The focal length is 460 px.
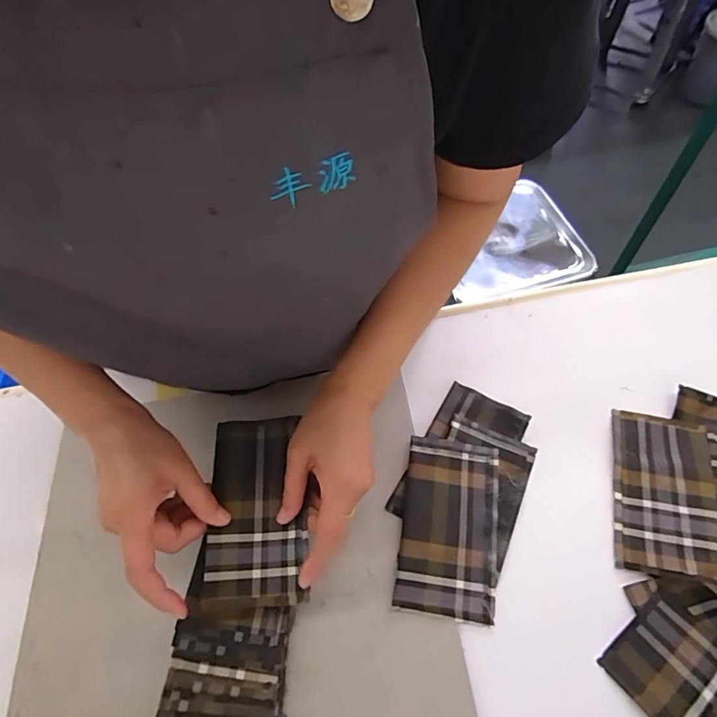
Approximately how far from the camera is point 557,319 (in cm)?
54.2

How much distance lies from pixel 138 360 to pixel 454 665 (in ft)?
1.10

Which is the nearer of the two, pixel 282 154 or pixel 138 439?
pixel 282 154

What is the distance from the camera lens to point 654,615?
1.226 ft

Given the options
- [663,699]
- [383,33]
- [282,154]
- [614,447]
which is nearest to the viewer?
[383,33]

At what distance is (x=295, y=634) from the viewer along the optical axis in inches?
15.25

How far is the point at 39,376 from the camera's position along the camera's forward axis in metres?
0.34

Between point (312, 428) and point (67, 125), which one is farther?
point (312, 428)

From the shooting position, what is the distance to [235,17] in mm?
149

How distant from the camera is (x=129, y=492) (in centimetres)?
33.1

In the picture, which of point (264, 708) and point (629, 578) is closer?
point (264, 708)

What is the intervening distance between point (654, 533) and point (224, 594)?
36.6cm

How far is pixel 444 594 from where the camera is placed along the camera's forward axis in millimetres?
391

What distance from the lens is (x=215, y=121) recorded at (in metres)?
0.17

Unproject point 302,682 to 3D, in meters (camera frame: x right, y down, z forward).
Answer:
(-0.045, 0.259, 0.369)

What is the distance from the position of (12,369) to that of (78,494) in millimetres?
171

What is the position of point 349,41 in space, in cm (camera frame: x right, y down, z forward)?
(-0.3, -11.3, 16.5)

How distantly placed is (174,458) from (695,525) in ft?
1.45

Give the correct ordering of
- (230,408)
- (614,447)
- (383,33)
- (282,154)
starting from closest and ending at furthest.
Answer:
(383,33), (282,154), (614,447), (230,408)

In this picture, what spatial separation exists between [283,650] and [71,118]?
38.4cm

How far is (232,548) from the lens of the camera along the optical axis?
372 mm

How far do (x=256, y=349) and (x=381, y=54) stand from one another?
239 mm

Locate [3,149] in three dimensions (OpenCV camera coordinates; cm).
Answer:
(-13.3, -7.8, 17.3)
